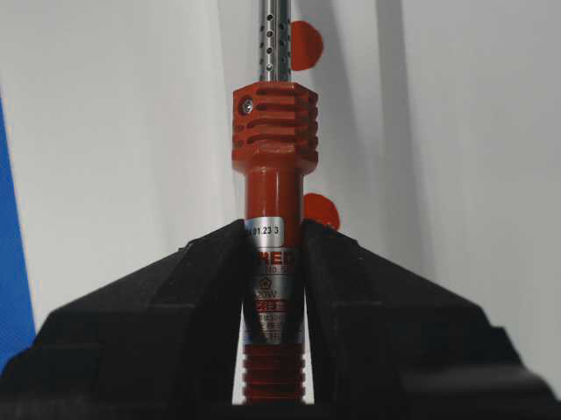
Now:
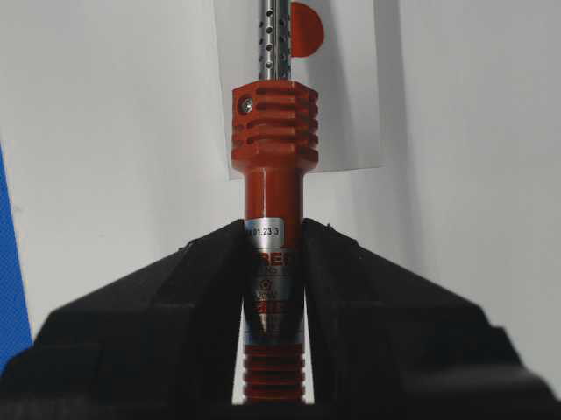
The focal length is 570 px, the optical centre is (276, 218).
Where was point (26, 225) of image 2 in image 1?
hidden
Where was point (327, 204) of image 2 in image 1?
hidden
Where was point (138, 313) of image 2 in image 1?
on the gripper
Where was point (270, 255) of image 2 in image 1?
moved
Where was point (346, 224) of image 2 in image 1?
hidden
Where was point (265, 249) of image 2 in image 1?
moved
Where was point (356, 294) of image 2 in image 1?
on the gripper
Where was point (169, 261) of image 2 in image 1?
on the gripper
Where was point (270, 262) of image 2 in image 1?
moved
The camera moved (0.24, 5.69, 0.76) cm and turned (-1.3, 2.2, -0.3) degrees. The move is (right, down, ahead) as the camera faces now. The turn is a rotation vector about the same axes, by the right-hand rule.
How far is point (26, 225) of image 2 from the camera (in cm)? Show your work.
In image 1: hidden, so can't triangulate
Estimated depth ~ 21.6 cm
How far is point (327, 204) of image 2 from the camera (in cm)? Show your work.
In image 1: hidden, so can't triangulate
Estimated depth ~ 21.4 cm
